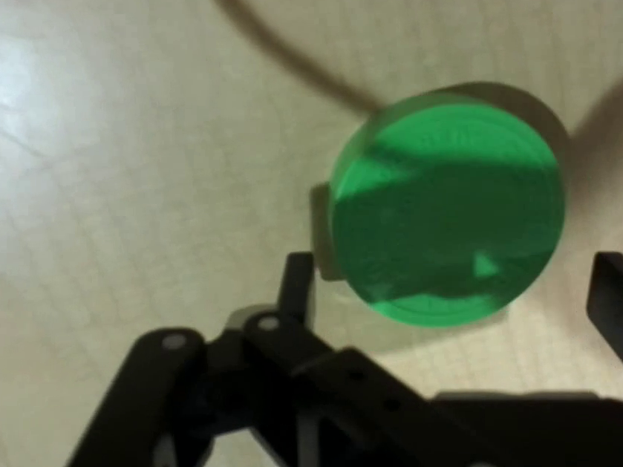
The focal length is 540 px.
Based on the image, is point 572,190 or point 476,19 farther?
point 572,190

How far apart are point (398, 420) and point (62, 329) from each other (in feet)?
0.453

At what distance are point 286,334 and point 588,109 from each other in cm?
12.5

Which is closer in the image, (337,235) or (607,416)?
(607,416)

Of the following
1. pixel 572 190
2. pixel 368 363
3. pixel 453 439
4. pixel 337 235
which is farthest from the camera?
pixel 572 190

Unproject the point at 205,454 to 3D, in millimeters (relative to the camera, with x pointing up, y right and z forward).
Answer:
(-46, -22, 117)

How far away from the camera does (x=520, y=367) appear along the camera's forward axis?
0.206 metres

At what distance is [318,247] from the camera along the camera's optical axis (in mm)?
181

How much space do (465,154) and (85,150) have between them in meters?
0.109

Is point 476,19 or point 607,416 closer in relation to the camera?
point 607,416

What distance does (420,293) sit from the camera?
16.1cm

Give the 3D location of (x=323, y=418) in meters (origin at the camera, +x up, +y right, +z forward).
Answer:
(-0.031, 0.002, 0.092)

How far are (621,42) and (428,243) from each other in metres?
0.089

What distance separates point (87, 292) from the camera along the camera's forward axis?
0.180 metres

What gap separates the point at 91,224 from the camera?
0.565 ft

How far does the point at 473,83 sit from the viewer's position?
164mm

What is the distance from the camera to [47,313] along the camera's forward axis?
18.1 centimetres

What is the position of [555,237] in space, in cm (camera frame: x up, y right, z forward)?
(-0.1, 7.1, 15.4)

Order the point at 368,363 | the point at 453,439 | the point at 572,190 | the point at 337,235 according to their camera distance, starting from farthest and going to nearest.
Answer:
the point at 572,190 → the point at 337,235 → the point at 368,363 → the point at 453,439

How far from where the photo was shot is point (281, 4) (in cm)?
15.4

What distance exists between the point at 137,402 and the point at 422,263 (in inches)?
3.53

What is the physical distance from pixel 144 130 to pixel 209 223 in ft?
0.112

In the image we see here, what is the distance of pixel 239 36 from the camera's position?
0.512 ft
